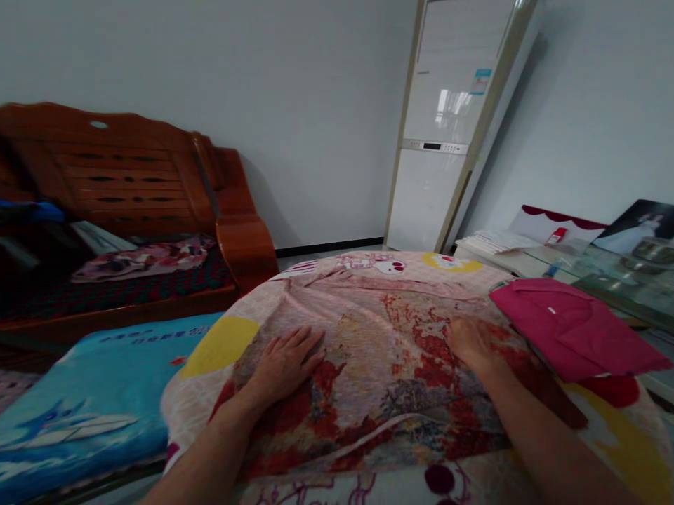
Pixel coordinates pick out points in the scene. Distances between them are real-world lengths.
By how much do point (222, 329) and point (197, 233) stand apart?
97.5 centimetres

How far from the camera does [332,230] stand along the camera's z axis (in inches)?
72.87

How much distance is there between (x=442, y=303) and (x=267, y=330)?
15.59 inches

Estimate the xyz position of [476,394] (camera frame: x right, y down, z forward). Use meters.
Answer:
(0.216, 0.301, 0.294)

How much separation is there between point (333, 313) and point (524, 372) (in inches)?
16.01

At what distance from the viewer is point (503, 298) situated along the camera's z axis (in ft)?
1.484

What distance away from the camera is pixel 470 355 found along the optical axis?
1.001 ft

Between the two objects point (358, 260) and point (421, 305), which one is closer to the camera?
point (421, 305)

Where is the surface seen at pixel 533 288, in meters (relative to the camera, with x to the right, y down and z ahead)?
(0.454, 0.112, 0.413)

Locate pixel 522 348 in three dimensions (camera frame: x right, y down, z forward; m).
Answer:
(0.373, 0.261, 0.360)

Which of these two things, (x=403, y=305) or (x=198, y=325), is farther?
(x=198, y=325)

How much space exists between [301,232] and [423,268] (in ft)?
4.606

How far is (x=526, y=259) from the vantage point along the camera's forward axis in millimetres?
882

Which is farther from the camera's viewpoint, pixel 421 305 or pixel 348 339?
pixel 421 305

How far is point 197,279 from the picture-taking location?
0.963 meters

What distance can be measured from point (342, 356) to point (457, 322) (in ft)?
0.742

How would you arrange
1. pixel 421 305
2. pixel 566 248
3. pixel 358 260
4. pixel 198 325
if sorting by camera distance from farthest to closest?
pixel 566 248 → pixel 358 260 → pixel 198 325 → pixel 421 305

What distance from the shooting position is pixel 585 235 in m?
0.882

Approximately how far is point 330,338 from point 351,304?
115mm

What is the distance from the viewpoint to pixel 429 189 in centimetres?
168.4

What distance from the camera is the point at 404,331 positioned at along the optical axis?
0.443 metres

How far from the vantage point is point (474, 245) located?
1.014 m

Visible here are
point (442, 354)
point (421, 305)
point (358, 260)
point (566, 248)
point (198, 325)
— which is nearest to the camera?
point (442, 354)
